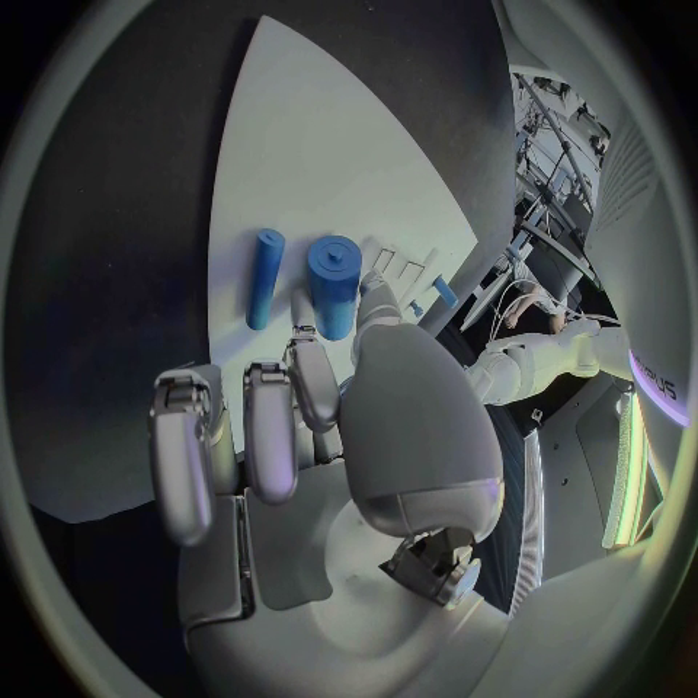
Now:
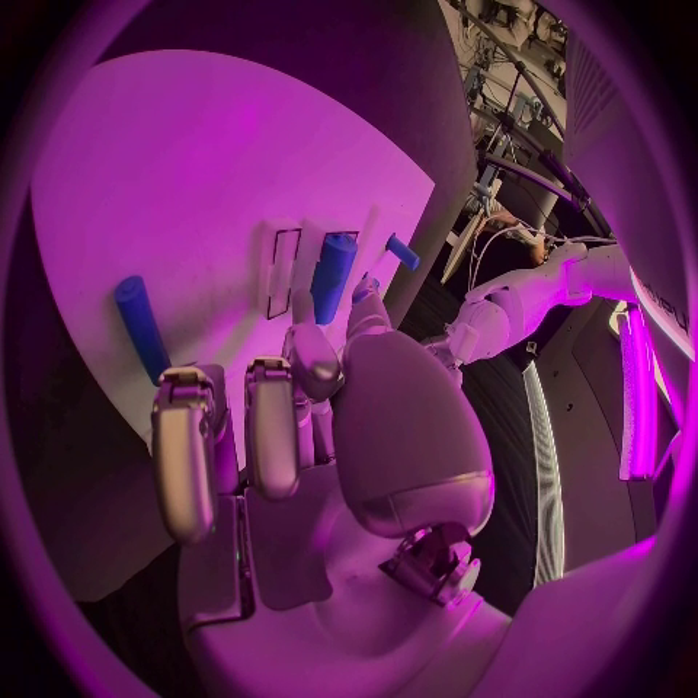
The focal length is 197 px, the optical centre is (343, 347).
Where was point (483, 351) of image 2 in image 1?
[494, 396]
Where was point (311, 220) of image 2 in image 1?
[397, 246]
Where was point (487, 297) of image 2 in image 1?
[505, 350]
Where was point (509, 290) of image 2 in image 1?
[525, 349]
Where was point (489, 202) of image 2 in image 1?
[518, 265]
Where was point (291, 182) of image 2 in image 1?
[394, 215]
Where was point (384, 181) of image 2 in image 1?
[445, 231]
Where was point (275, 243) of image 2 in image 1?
[377, 254]
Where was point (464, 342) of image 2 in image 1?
[480, 384]
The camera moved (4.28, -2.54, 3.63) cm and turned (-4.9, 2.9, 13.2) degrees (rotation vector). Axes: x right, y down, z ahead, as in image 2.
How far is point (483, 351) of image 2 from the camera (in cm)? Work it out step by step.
Match in image 1: (494, 396)
Lens distortion: too large to triangulate
Depth ~ 29.9 cm
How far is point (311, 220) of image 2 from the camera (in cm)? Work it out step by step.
Match in image 1: (397, 246)
Lens distortion: too large to triangulate
Depth ~ 12.4 cm
